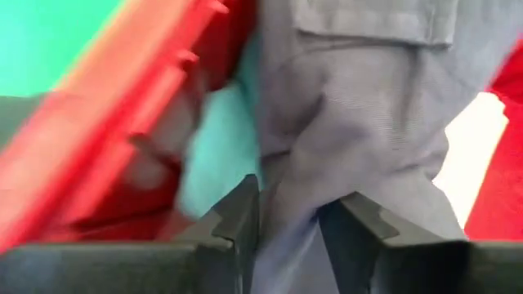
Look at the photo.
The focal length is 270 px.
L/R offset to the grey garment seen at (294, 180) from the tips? right: 0.1 cm
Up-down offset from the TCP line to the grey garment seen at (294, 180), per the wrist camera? up: 1.4 cm
